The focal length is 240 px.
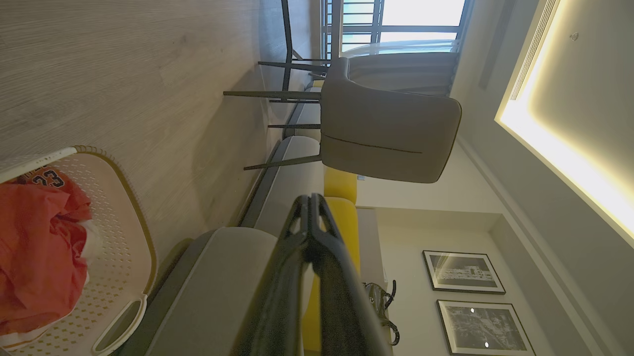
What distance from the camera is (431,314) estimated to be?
2.05m

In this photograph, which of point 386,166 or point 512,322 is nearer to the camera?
point 386,166

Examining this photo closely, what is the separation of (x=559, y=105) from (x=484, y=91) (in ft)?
4.08

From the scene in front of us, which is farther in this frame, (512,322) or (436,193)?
(436,193)

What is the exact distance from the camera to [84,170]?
369mm

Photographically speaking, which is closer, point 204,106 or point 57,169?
point 57,169

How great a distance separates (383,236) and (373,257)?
1.776 ft

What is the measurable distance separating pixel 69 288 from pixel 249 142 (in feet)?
3.17

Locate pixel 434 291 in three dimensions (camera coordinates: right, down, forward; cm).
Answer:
(110.1, 114.2, 220.0)

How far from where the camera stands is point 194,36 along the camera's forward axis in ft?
2.56

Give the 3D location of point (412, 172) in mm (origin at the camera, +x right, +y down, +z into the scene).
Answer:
(412, 17, 1025)

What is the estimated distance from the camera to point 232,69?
1.05 meters

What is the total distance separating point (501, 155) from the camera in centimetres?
274.1

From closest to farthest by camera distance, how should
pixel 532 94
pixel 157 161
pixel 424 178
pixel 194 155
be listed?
pixel 157 161 → pixel 194 155 → pixel 424 178 → pixel 532 94

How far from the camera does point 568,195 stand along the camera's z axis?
1.90 meters

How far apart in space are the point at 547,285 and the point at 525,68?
6.477 feet

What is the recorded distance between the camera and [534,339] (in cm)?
183.1

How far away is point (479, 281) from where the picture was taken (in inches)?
88.12

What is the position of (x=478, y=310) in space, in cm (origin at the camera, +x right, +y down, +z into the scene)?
(142.6, 124.5, 204.6)

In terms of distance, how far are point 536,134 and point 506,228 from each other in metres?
0.95

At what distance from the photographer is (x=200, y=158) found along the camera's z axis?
2.779 ft

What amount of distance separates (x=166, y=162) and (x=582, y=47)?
2867 mm

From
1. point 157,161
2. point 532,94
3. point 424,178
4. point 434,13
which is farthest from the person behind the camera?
point 434,13
